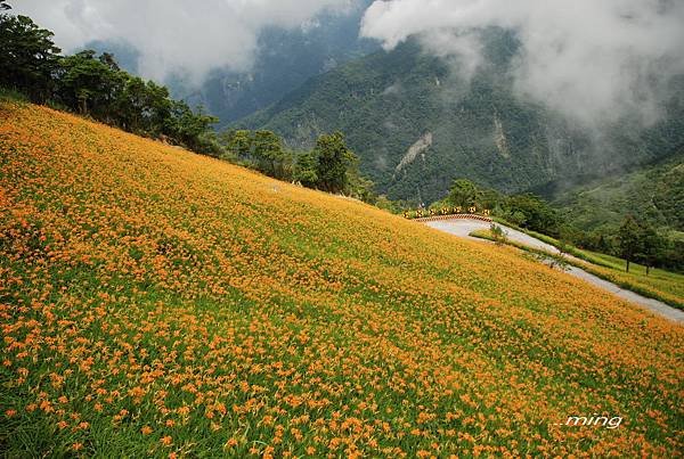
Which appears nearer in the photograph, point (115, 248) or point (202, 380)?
point (202, 380)

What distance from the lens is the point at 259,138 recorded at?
67.6 m

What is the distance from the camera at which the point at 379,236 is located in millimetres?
23281

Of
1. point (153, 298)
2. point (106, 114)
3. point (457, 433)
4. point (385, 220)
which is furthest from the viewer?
point (106, 114)

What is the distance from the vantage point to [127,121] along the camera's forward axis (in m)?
48.5

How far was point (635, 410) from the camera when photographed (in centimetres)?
1087

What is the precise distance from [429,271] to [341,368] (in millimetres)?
11543

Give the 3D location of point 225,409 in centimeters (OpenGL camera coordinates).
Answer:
(-175, -269, -627)

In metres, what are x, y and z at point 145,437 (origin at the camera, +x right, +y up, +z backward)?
(-2.56, -2.71, -5.46)

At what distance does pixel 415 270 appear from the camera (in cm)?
1895

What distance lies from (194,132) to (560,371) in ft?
175

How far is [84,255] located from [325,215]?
15.2 m

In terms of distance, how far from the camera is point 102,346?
7035 millimetres

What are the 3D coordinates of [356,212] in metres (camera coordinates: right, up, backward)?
(1.04, 1.25, -30.61)

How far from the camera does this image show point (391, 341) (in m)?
11.0

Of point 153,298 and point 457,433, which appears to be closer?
point 457,433

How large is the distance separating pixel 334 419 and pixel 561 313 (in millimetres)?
14619

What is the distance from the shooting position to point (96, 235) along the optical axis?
1187cm

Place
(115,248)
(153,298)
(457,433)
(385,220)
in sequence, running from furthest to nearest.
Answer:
(385,220) → (115,248) → (153,298) → (457,433)

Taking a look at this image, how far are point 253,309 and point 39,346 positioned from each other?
4737 mm

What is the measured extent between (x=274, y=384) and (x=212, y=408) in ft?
4.63

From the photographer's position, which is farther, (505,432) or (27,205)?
(27,205)

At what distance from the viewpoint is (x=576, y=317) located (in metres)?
18.0
